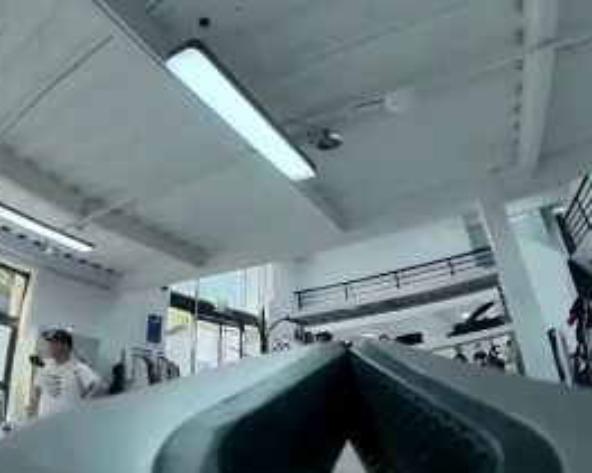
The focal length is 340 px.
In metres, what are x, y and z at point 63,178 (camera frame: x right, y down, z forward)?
(-1.764, -0.377, 2.308)

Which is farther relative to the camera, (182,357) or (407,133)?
(182,357)

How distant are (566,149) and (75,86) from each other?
137.20 inches

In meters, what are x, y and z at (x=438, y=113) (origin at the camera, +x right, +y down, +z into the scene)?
(0.869, -0.738, 1.845)

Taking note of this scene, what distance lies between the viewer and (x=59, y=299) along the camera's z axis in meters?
3.40

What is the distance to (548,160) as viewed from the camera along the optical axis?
2.25m

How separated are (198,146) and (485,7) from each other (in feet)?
5.92

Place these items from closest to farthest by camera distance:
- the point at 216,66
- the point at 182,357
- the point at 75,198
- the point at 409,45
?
the point at 216,66 < the point at 409,45 < the point at 75,198 < the point at 182,357

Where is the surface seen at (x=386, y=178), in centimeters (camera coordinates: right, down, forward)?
(69.5, -43.6, 249.0)

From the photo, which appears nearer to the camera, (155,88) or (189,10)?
(189,10)

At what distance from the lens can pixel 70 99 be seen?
1633 mm

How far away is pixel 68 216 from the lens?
2518 mm

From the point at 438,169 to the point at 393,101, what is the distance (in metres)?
1.17

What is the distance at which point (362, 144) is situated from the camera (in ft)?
6.90

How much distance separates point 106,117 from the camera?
1.78 meters

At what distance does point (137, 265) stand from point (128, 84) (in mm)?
2599

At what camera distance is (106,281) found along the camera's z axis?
3.78 meters

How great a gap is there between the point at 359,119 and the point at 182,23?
1115 mm

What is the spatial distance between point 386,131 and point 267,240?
5.617 feet

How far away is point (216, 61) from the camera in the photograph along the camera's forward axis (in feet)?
3.81

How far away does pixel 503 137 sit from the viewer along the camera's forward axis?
6.826 ft

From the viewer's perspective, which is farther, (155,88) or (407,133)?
(407,133)

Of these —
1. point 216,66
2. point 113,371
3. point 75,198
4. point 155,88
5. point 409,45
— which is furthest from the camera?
point 113,371
